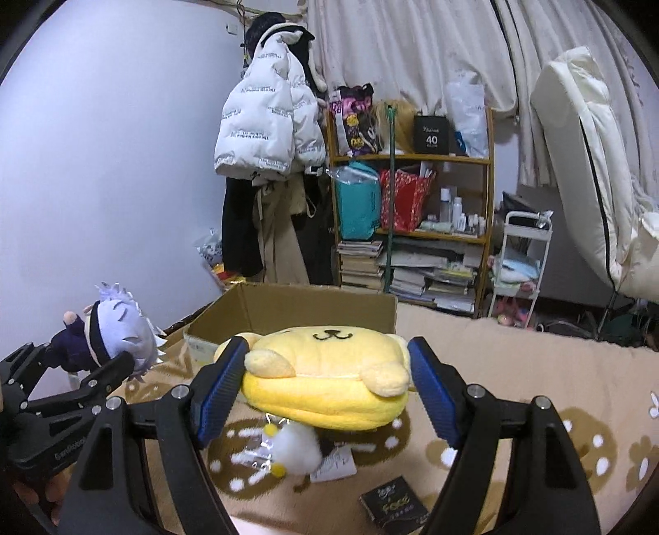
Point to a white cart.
(519, 264)
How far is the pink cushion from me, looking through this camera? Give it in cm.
not visible
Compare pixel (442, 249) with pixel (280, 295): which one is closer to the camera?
pixel (280, 295)
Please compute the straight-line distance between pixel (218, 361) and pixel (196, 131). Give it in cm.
134.9 centimeters
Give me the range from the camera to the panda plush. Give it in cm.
panda plush not visible
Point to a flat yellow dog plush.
(330, 379)
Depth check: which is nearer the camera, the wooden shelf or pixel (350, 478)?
pixel (350, 478)
